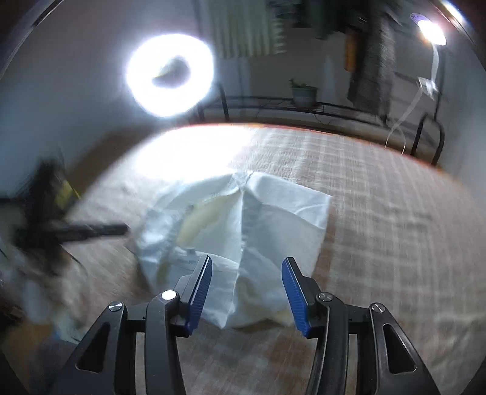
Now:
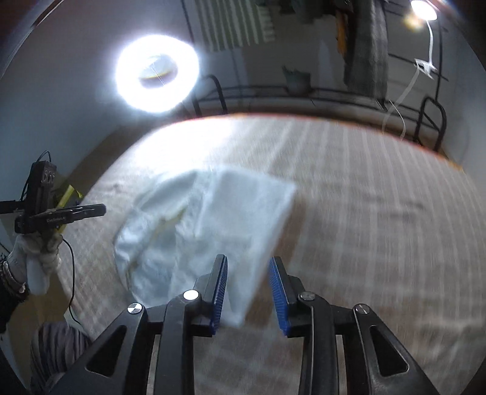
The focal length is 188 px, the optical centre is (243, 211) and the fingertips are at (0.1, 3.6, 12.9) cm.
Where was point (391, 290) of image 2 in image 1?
[413, 291]
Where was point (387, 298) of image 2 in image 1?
[410, 297]
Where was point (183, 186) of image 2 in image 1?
[211, 188]
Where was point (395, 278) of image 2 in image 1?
[415, 280]
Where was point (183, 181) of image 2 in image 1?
[211, 183]
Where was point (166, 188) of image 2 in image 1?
[193, 189]
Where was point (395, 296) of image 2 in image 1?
[416, 296]
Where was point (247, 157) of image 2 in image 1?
[272, 166]
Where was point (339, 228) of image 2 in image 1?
[367, 238]
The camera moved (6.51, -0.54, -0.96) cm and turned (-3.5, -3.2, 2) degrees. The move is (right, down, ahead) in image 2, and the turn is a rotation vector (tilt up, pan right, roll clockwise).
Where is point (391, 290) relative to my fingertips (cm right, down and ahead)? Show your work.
In image 1: (413, 291)
Lens distortion: too large to triangulate
Depth ≈ 15.7 cm
Right of the camera ≈ 17.7 cm
Down from the camera ≈ 9.5 cm
From the fingertips = (right, down, depth) − fingertips = (17.7, 9.5, 15.7) − (0.1, 3.6, 12.9) = (17.6, 5.9, 2.8) cm
If I closed now, would that point be between the fingertips? no
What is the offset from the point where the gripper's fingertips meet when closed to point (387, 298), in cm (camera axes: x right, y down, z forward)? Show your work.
In image 1: (410, 297)
Lens distortion: too large to triangulate
Depth ≈ 15.4 cm
Right of the camera ≈ 16.8 cm
Down from the camera ≈ 10.2 cm
From the fingertips = (right, down, depth) − fingertips = (16.8, 10.2, 15.4) − (0.1, 3.6, 12.9) = (16.7, 6.6, 2.5) cm
If I closed now, would that point be between the fingertips? no
